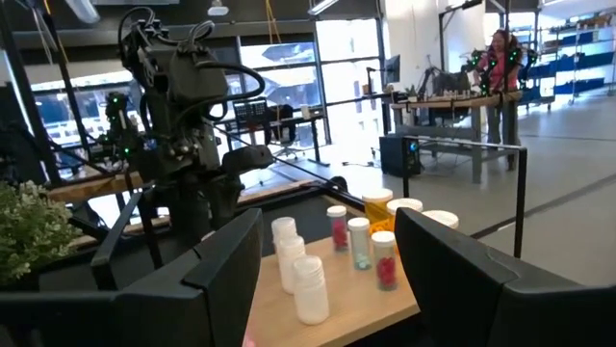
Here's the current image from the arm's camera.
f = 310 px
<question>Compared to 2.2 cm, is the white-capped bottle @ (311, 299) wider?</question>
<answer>yes</answer>
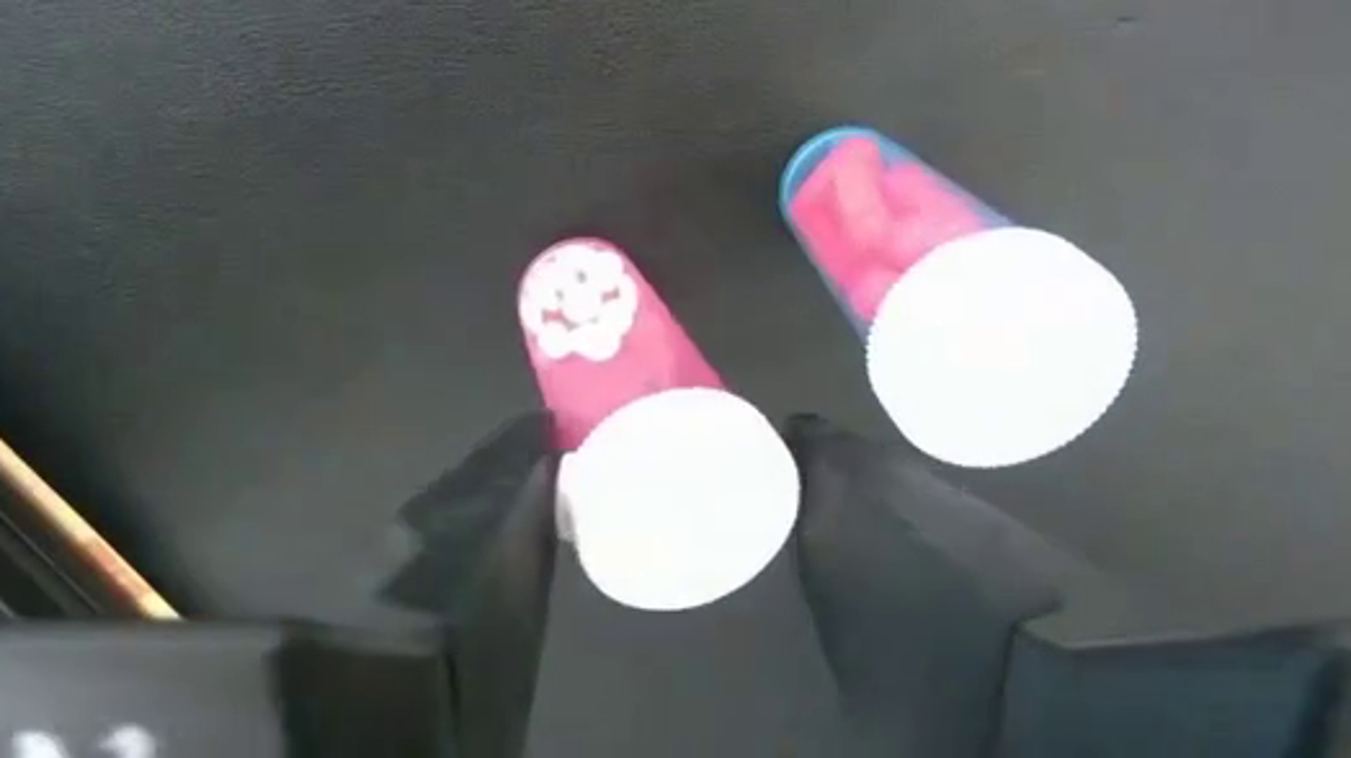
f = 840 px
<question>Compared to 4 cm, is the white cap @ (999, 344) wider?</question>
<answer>no</answer>
